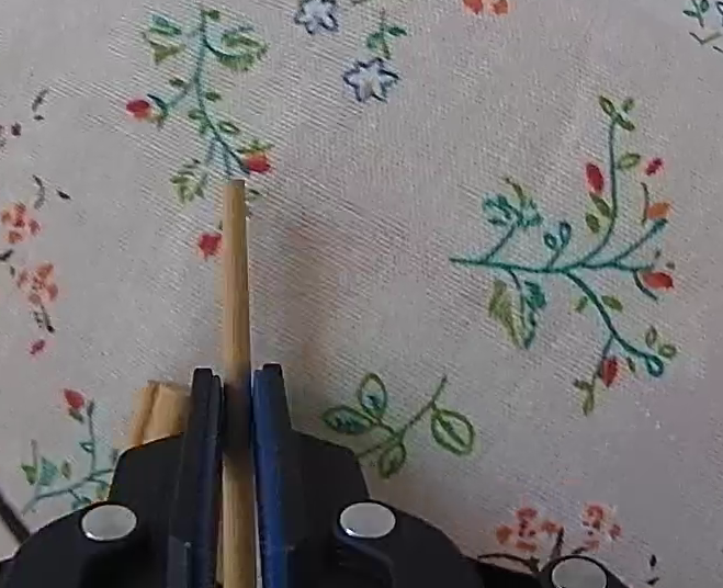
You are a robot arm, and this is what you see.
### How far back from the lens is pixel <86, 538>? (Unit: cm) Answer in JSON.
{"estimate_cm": 7.4}

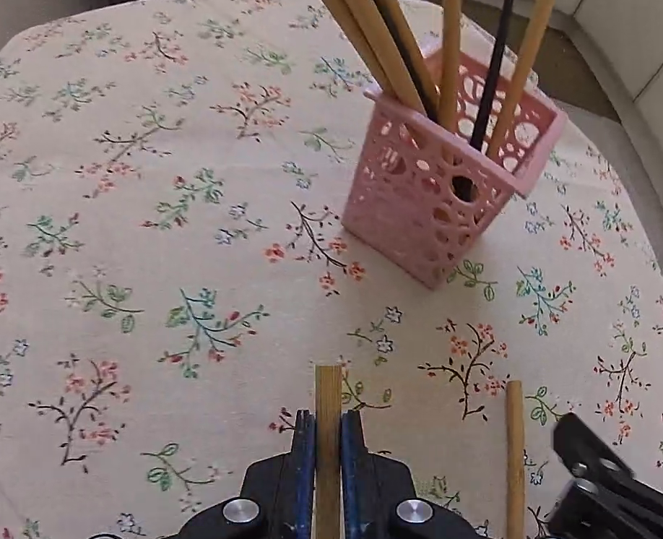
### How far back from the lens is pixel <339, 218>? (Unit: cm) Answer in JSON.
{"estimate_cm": 26.4}

